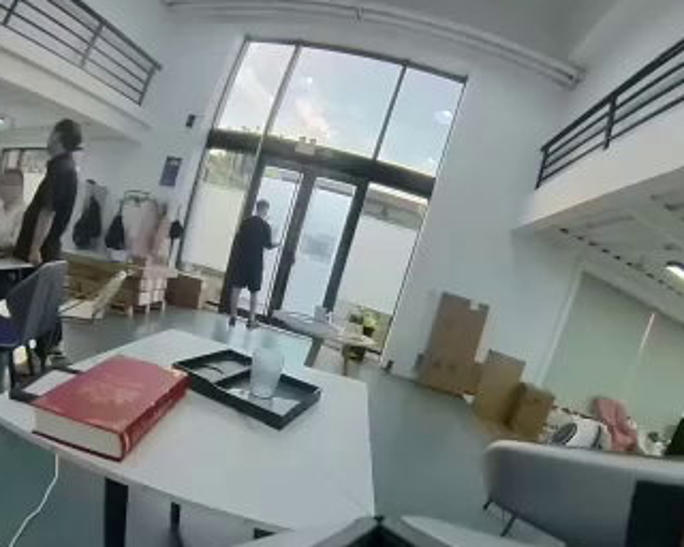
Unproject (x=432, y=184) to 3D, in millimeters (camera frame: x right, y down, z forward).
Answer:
(1263, -1295, 4606)

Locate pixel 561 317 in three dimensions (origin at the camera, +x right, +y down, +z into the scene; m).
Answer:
(3.119, 0.483, 4.032)

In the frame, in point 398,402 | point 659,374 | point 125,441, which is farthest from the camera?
point 659,374

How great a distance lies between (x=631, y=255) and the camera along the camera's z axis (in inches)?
141.98

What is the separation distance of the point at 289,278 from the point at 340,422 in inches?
161.90

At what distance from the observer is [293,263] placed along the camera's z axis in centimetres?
472.1

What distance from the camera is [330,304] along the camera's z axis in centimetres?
462.5

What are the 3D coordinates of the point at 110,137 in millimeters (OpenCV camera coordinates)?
(-3619, -2326, 4672)

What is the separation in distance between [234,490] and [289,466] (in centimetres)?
11.5

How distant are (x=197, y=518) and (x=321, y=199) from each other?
169.56 inches

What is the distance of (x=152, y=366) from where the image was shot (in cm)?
60.9

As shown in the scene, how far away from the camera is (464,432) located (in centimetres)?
278.8

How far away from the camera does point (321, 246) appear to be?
4.715 m

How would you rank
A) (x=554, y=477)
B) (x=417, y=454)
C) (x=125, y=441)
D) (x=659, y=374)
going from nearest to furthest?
(x=554, y=477)
(x=125, y=441)
(x=417, y=454)
(x=659, y=374)

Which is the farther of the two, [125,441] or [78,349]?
[78,349]

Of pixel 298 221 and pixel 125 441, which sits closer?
pixel 125 441

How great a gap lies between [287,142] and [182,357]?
4.579m

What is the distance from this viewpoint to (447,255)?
4246 mm

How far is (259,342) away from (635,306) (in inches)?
219.35

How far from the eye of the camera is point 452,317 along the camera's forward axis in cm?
403.2

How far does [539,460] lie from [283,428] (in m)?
0.596

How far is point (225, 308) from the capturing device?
4604 millimetres

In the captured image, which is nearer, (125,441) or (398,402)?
(125,441)
